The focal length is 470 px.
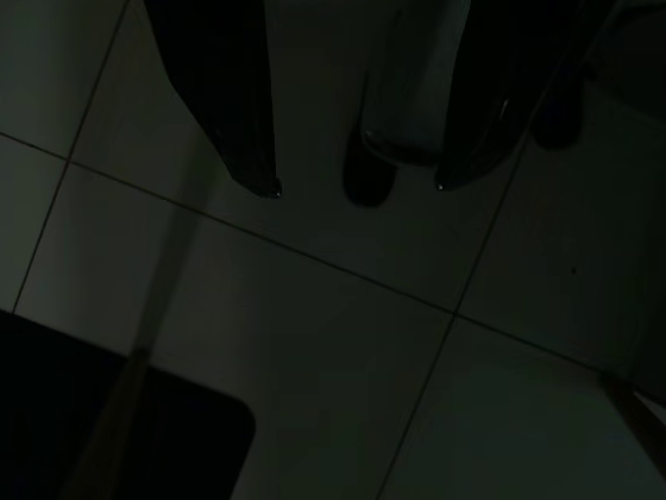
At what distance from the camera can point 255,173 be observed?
0.090 m

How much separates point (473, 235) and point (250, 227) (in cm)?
32.2

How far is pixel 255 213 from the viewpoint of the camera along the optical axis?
26.71 inches

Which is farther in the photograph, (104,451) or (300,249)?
(300,249)

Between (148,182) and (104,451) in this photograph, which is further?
(148,182)

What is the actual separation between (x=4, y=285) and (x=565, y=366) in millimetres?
839

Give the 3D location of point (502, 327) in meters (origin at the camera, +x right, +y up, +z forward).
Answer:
(0.248, -0.114, 0.698)

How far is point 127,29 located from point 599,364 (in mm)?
839

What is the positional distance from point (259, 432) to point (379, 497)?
20.8 cm

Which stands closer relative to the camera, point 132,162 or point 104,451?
point 104,451

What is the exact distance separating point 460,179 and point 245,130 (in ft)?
0.153

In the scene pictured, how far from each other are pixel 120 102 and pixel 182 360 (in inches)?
15.08

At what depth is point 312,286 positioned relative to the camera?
2.255ft

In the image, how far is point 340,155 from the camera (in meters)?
0.670

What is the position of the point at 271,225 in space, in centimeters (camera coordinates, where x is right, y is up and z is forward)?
(-8.8, 3.5, 68.0)

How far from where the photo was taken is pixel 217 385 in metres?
0.697

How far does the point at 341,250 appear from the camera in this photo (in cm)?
68.4

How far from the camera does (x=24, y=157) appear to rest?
66.8 cm

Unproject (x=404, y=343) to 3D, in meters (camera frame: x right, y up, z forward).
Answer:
(0.105, -0.137, 0.697)

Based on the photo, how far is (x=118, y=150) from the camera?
2.194 ft

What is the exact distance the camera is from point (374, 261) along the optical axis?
685 mm
